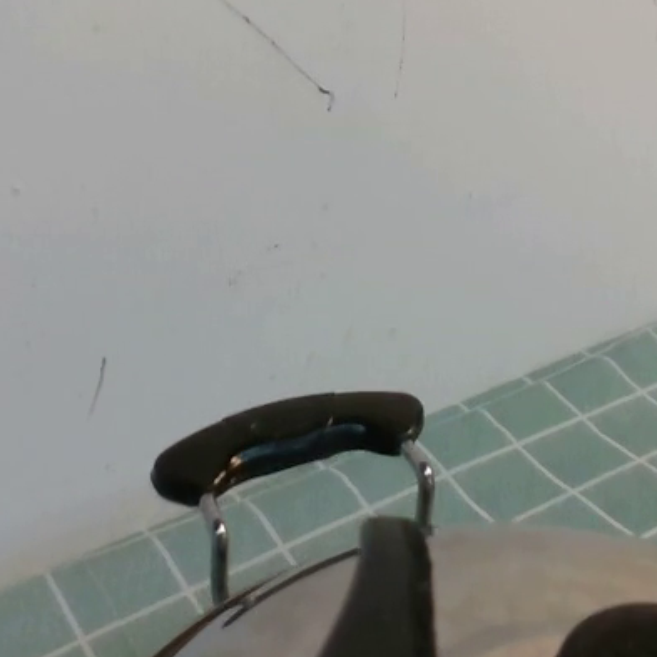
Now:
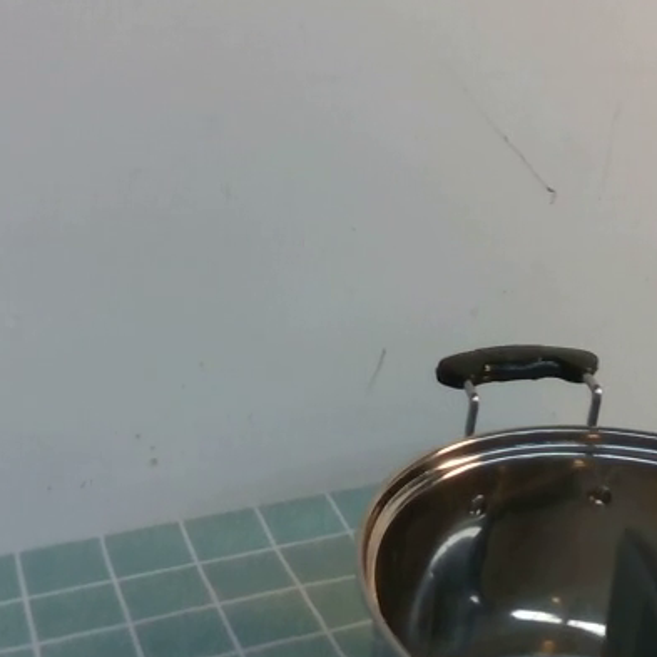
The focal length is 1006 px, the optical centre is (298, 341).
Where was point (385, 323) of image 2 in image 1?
[100, 325]
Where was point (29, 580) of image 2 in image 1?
out of view
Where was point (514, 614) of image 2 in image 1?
out of view
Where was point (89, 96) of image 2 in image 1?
out of view
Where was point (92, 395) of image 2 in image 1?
out of view
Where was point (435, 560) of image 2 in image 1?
out of view
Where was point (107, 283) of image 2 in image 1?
out of view
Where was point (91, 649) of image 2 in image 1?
out of view
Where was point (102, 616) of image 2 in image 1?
out of view
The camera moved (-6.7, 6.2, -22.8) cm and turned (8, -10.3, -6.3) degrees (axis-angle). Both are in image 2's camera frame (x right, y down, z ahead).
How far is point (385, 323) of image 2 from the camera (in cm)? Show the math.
In image 1: (100, 325)
Lens distortion: small
Without the rotation = (100, 325) rotated by (-8, 10.3, 6.3) degrees = (278, 454)
Parallax in y = 454 − 323 = 131 px
Pixels from centre = 454 − 341 = 113 px
Depth = (focal length × move down − pixels from centre × move ahead) / parallax = (1006 × 6.2 − 113 × (-22.8)) / 131 = (6237.2 − (-2576.4)) / 131 = 8813.6 / 131 = 67.3 cm
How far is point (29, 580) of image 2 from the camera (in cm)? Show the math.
In image 1: out of view, so can't triangulate
Depth by eye ≈ 61.1 cm
